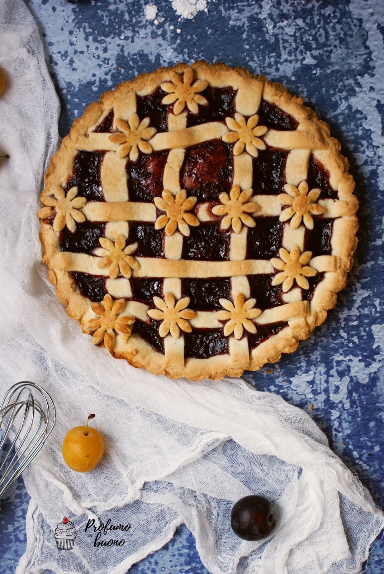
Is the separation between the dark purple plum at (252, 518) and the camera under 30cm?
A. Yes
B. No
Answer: B
